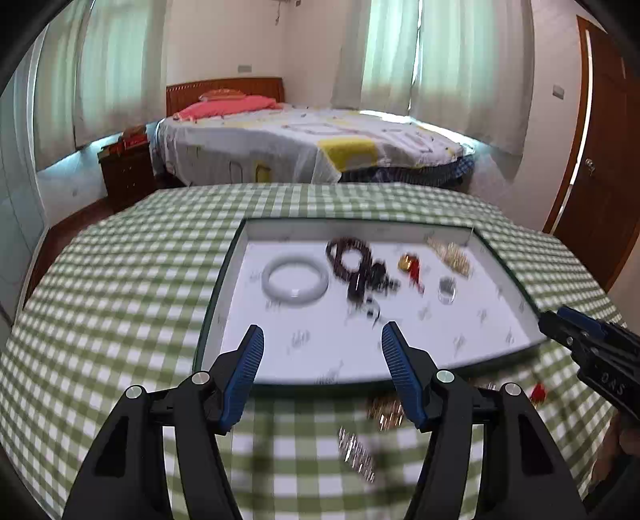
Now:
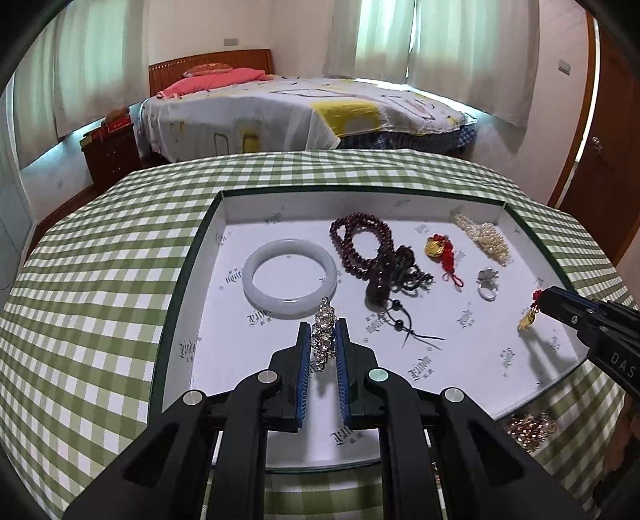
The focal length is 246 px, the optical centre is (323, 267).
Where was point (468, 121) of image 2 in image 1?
[466, 152]
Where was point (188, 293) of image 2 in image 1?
[223, 287]
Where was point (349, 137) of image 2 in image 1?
[349, 172]
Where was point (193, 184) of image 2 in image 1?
[218, 208]
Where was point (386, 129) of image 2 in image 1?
[383, 164]
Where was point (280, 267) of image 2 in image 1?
[288, 272]
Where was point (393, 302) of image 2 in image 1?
[367, 299]
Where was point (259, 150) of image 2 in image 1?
[270, 181]
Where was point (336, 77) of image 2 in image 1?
[343, 108]
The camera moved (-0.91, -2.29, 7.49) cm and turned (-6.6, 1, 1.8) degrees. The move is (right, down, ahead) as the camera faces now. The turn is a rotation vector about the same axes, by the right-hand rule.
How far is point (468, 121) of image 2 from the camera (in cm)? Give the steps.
Same point in image 1: (466, 152)
Lens distortion: too large to triangulate
Depth ≈ 113.7 cm
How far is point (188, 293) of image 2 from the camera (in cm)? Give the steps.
Same point in image 1: (223, 287)
Lens distortion: too large to triangulate
Depth ≈ 13.8 cm
